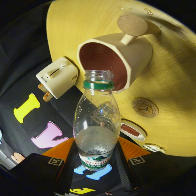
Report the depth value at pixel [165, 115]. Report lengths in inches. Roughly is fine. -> about 8 in
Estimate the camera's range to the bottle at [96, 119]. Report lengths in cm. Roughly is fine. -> about 9 cm
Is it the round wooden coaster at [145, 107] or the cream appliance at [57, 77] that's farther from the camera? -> the cream appliance
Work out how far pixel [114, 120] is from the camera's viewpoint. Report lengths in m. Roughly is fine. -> about 0.10 m
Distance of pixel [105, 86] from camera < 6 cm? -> no
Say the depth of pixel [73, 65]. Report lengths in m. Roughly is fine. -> about 0.38 m
